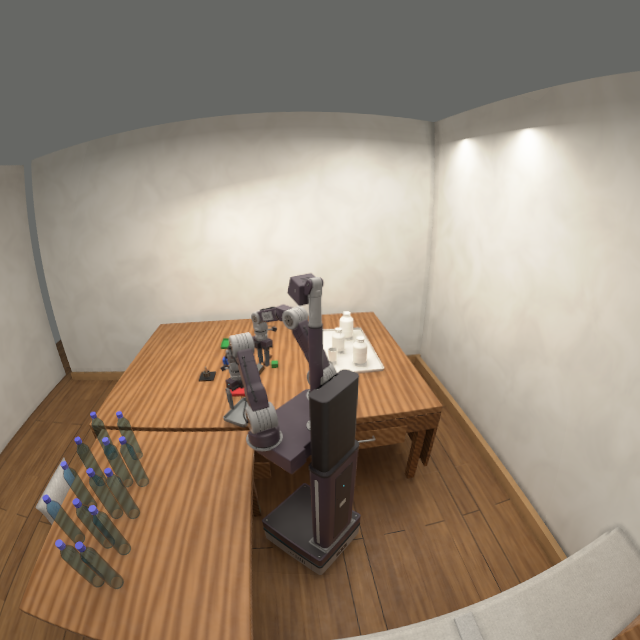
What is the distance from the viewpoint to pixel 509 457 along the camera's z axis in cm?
198.4

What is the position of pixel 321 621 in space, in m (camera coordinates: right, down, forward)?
(0.008, 1.579, 1.177)

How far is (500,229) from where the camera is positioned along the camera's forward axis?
2.04 metres

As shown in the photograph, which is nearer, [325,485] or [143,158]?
[325,485]

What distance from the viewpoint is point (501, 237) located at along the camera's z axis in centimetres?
204.3

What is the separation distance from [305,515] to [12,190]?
4181 mm

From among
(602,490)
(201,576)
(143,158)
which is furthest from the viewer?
(143,158)

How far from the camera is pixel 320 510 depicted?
1271 mm

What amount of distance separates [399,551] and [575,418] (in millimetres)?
1303

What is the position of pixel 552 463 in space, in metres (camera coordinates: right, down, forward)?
(1.459, 0.901, 1.528)

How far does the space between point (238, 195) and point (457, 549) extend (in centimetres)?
329.5

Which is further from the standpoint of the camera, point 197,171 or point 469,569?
point 197,171

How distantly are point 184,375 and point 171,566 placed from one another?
1.45m

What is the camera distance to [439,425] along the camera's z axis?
2.67 metres

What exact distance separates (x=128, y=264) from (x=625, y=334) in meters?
3.92

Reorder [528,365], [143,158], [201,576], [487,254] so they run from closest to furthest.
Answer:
[201,576], [528,365], [487,254], [143,158]

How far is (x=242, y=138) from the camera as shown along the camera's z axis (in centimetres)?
259.5

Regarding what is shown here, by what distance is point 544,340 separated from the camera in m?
1.68

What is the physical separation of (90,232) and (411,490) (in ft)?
12.31

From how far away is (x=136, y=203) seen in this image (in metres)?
2.67

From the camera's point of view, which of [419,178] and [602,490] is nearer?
[602,490]

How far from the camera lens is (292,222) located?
116.73 inches

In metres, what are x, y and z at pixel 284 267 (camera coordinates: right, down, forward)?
(-0.346, -0.512, 3.123)
